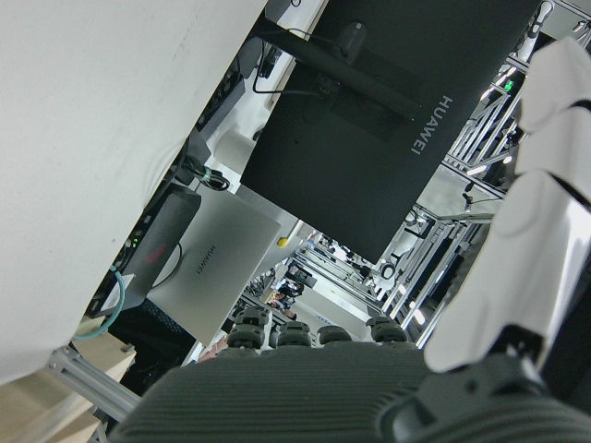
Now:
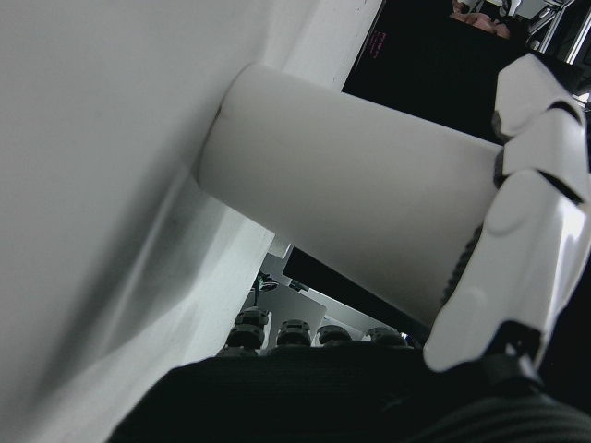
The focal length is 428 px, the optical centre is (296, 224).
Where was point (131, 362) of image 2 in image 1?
out of view
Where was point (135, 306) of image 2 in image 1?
out of view
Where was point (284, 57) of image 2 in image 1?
out of view
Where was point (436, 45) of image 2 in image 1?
out of view
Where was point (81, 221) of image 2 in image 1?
out of view
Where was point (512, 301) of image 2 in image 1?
moved
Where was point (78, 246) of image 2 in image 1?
out of view
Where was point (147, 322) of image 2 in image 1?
out of view
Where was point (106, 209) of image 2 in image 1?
out of view
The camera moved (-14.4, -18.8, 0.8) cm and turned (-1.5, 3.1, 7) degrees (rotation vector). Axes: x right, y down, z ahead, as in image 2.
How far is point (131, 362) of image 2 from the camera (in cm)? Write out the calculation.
Same point in image 1: out of view, so can't triangulate
Estimated depth ≈ 17.5 cm
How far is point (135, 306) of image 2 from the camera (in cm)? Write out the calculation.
Same point in image 1: out of view, so can't triangulate
Estimated depth ≈ 14.8 cm
